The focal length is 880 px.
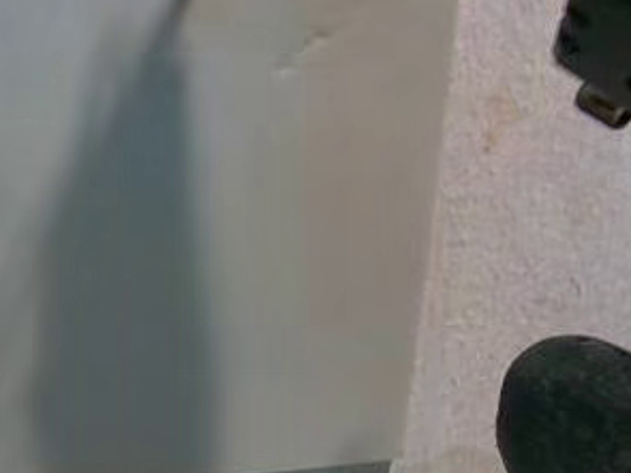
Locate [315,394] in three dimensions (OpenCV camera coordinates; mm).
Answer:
(0, 44, 242)

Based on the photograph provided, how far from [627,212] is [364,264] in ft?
0.289

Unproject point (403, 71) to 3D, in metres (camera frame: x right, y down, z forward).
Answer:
(0.022, -0.042, 0.230)

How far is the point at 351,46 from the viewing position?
222 mm

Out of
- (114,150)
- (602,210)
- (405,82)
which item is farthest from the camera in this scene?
(602,210)

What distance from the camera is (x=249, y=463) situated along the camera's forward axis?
0.238 meters

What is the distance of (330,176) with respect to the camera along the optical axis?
22.8cm

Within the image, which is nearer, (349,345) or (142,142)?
(142,142)

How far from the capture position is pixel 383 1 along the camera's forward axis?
22.3 cm

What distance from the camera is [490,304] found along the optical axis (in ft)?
0.857

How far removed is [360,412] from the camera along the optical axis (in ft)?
0.820

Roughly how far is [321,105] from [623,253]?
0.371 feet

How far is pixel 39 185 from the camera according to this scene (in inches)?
7.66

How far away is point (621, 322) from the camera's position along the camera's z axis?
0.934 ft

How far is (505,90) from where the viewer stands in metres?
0.246

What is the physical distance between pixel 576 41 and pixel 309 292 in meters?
0.114

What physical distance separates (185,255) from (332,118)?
0.051 meters

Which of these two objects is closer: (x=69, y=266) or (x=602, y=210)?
(x=69, y=266)

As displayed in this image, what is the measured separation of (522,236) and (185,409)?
0.358ft

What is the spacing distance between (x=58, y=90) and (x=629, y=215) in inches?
6.86

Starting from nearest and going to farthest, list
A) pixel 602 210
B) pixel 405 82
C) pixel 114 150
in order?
pixel 114 150 < pixel 405 82 < pixel 602 210

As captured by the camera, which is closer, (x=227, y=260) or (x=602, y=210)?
(x=227, y=260)

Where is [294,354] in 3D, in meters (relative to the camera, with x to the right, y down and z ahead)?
(-0.006, 0.032, 0.236)
